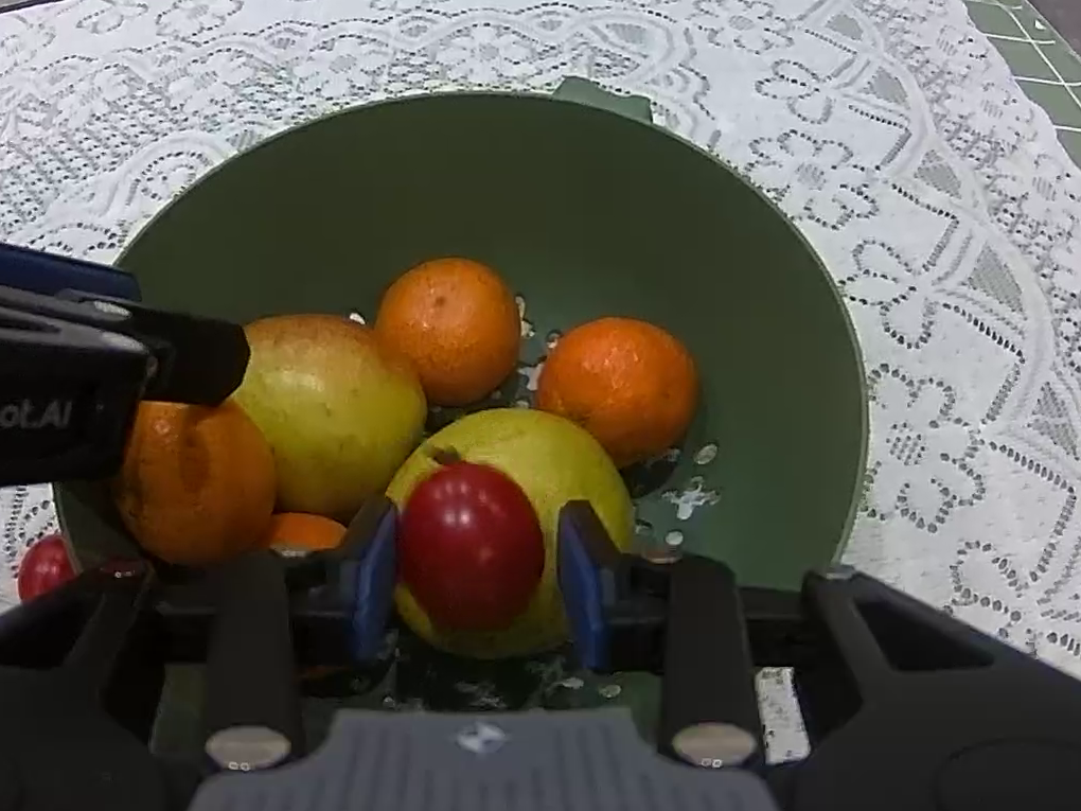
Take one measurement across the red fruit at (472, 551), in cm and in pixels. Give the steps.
True size: about 3.1 cm
Edges: (472, 462), (472, 630)
Size in pixels = 630 - 462 = 168 px
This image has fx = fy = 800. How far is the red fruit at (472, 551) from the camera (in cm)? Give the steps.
Depth = focal length * true size / size in pixels = 800 * 3.1 / 168 = 14.8 cm
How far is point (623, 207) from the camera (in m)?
0.25
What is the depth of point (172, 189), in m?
0.35
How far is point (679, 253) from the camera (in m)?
0.24
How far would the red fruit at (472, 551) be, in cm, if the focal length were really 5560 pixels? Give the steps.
Depth = focal length * true size / size in pixels = 5560 * 3.1 / 168 = 102.6 cm
